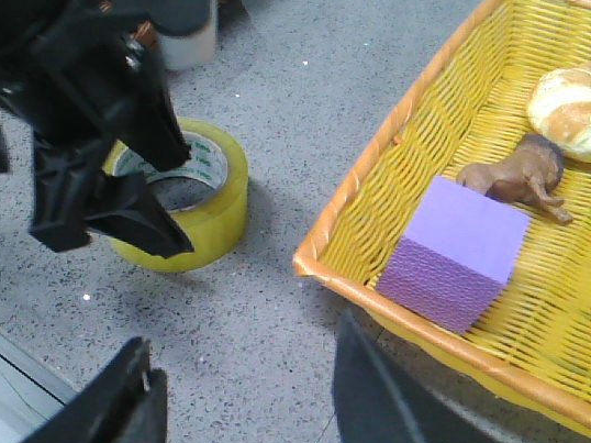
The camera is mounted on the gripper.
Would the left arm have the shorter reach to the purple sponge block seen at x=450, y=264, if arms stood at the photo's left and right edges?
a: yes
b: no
b

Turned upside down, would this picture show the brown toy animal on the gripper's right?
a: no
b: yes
a

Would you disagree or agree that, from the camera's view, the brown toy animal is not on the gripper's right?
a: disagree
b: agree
a

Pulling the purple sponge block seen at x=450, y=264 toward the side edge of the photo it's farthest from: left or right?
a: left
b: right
a

